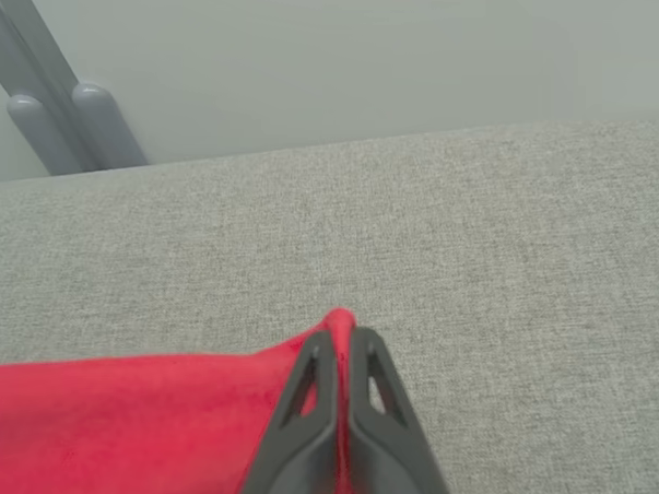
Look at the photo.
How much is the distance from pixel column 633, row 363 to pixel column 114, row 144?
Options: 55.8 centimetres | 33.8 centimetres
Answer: 55.8 centimetres
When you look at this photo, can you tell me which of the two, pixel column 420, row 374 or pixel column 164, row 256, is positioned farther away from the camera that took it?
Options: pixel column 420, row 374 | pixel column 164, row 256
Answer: pixel column 164, row 256
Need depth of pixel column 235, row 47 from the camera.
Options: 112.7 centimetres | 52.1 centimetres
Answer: 52.1 centimetres
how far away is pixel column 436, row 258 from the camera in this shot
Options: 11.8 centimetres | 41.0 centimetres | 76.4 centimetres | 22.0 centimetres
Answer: 22.0 centimetres
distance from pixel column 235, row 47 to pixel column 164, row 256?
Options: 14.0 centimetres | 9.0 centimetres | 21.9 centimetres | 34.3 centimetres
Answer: 34.3 centimetres
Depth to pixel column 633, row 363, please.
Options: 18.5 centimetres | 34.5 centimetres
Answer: 18.5 centimetres
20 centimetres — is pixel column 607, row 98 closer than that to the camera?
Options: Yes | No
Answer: No
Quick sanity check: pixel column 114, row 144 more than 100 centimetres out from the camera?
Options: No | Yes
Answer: No
